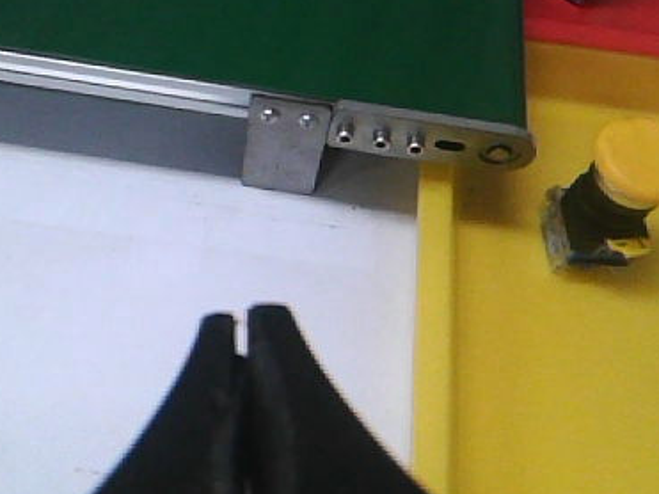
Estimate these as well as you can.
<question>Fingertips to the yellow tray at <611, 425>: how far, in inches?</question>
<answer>The fingertips are 11.2 inches from the yellow tray.</answer>
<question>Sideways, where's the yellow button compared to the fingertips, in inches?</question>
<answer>5.8 inches to the right, roughly.</answer>
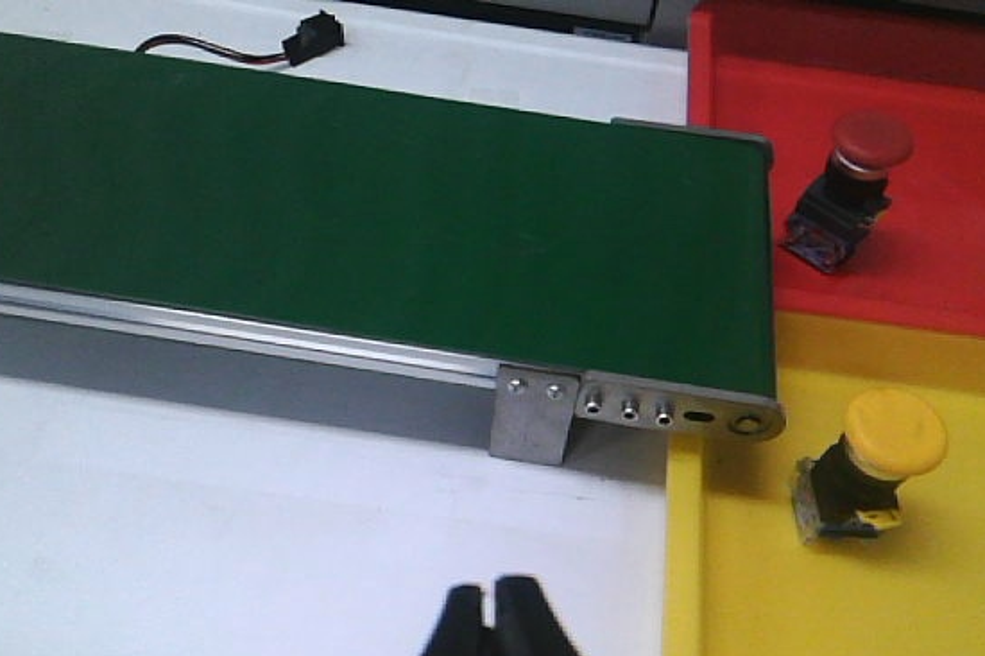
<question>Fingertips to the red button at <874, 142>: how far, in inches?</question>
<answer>The fingertips are 15.1 inches from the red button at <874, 142>.</answer>
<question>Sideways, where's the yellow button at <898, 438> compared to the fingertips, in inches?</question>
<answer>5.8 inches to the right, roughly.</answer>
